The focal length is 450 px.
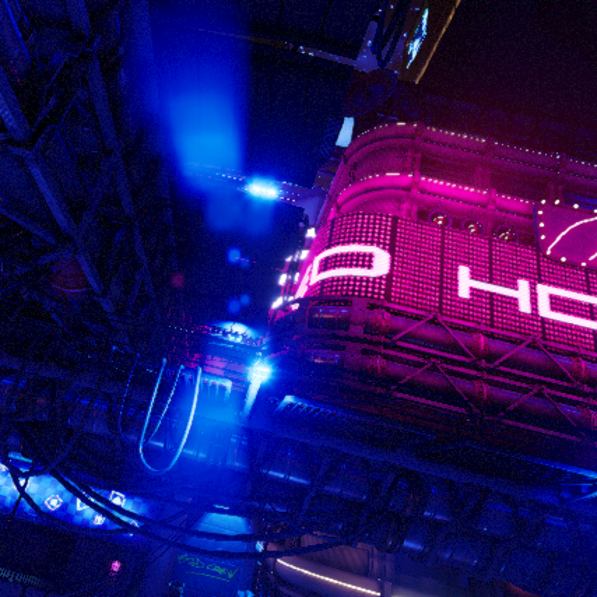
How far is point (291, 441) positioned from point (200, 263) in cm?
907

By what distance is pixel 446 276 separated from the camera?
2680 cm

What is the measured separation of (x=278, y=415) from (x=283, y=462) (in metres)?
1.53

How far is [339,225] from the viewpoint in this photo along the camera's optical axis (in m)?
28.3

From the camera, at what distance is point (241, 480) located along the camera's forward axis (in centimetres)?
1189

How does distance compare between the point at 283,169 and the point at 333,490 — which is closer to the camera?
the point at 333,490

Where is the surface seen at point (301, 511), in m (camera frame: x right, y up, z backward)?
(-0.02, -5.44, -11.84)

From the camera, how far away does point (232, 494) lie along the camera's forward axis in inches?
459

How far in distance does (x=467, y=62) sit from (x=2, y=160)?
6842 cm

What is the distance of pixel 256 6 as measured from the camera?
856cm

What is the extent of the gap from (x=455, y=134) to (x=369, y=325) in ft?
57.5

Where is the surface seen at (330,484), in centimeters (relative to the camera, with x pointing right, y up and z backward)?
(70, -455, -1141)

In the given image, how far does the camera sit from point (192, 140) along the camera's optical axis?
12.0m

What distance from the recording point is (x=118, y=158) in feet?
29.1

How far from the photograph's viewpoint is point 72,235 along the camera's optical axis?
7606 mm

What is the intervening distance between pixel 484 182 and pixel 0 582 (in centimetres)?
3573

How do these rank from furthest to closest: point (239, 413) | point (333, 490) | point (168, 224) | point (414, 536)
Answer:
point (168, 224), point (414, 536), point (333, 490), point (239, 413)

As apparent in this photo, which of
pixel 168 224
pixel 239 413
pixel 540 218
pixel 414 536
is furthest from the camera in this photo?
pixel 540 218

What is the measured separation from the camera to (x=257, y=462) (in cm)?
1086

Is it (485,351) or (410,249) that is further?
(410,249)

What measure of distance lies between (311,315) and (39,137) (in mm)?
19180

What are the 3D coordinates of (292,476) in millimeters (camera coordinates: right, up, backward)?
(-220, -4366, -11314)

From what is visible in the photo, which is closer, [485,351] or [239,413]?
[239,413]
